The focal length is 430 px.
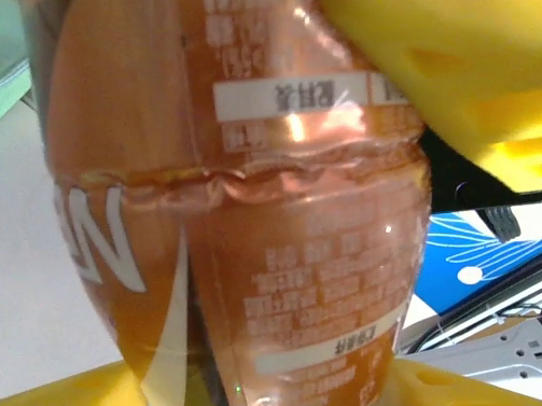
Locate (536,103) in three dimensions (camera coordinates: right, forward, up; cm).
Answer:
(2.6, 4.2, 1.0)

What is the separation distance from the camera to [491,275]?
65.5 centimetres

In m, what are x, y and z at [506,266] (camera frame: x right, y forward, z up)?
(0.354, 0.642, -0.096)

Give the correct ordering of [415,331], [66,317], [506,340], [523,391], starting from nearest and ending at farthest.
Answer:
[523,391], [506,340], [66,317], [415,331]

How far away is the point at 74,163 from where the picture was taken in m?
0.047

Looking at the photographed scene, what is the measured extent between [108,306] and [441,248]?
25.95 inches

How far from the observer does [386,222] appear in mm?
59

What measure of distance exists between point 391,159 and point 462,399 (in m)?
0.048

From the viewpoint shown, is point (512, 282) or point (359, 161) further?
point (512, 282)

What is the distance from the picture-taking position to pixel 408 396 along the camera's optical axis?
7.2 centimetres

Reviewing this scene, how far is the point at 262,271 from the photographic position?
0.176 feet

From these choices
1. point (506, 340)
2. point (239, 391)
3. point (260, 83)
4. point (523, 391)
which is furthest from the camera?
point (506, 340)

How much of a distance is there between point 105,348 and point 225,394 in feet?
1.351

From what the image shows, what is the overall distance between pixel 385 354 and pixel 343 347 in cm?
1.3

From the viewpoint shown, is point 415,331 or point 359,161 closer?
point 359,161

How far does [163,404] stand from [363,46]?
0.063m

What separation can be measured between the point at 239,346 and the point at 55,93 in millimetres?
39

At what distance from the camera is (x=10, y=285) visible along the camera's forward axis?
15.63 inches

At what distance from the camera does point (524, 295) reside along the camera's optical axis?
636 millimetres

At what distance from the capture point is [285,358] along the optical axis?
0.060 m

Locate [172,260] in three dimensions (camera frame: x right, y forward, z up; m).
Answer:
(-0.012, 0.053, -0.007)

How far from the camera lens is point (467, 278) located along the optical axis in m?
0.669

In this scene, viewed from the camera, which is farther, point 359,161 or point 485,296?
point 485,296
